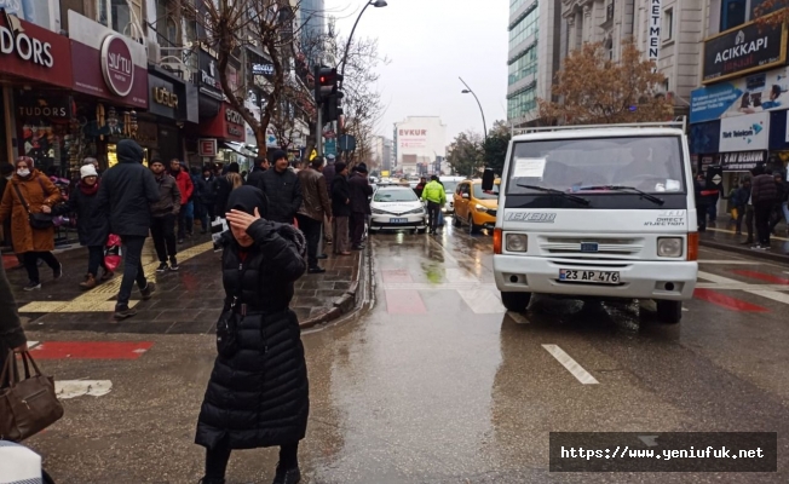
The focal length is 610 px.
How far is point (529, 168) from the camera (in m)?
6.980
